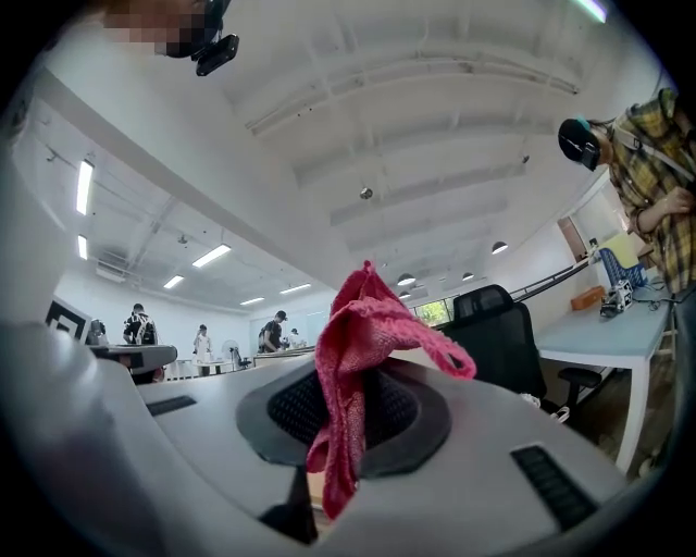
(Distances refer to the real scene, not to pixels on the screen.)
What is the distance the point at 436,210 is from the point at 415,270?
2.763 metres

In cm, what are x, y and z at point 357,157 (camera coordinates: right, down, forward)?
(14.9, -189.6, 235.6)

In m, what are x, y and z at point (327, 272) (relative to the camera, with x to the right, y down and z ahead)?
(-0.388, -0.023, 3.143)

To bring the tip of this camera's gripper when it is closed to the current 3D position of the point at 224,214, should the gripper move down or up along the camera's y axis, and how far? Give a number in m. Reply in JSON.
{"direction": "up", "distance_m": 0.559}

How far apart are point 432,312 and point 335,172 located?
5.686m

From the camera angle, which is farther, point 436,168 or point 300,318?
point 300,318

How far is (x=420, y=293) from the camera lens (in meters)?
6.209

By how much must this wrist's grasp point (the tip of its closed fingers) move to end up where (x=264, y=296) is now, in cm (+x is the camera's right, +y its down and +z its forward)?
(-337.0, 87.0, 613.9)

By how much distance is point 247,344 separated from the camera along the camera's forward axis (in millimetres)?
5927

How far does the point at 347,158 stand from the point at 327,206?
45.55 inches

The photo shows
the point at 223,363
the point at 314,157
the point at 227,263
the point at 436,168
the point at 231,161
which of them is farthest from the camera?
the point at 227,263

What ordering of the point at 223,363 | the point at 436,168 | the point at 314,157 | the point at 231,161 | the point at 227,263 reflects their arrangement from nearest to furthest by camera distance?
1. the point at 231,161
2. the point at 314,157
3. the point at 436,168
4. the point at 223,363
5. the point at 227,263

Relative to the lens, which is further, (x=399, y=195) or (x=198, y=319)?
(x=198, y=319)

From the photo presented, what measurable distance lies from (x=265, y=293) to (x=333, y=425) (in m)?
6.980

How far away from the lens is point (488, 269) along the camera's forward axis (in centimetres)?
475.4

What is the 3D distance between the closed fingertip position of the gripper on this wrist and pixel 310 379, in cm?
3.4

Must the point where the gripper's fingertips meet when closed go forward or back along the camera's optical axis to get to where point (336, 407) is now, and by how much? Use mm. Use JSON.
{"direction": "back", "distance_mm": 32}

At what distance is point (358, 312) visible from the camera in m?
0.086

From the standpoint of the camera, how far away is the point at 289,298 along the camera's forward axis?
6.569 m

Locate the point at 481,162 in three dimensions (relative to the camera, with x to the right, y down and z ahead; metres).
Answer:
(2.844, -2.375, 2.544)

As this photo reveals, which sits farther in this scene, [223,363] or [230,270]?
[230,270]

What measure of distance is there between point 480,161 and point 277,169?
392.6cm

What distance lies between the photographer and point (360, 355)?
83 mm

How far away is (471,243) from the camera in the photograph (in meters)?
5.001

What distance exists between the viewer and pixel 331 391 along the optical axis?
0.076m

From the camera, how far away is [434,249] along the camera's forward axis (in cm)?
528.1

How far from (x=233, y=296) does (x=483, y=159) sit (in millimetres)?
8832
